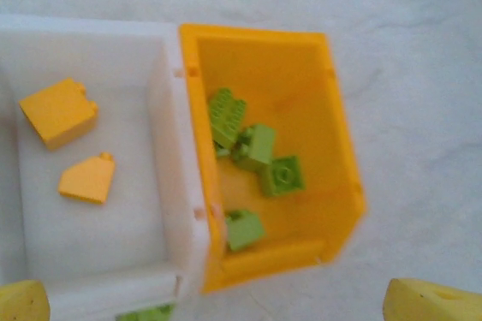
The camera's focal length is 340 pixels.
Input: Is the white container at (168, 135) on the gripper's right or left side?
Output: left
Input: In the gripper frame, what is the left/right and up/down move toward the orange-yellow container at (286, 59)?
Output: right: 59 millimeters, up: 35 millimeters
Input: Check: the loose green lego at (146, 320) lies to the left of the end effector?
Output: yes
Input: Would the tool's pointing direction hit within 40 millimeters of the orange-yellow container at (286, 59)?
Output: no
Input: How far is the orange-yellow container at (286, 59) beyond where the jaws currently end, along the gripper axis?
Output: 212 millimeters
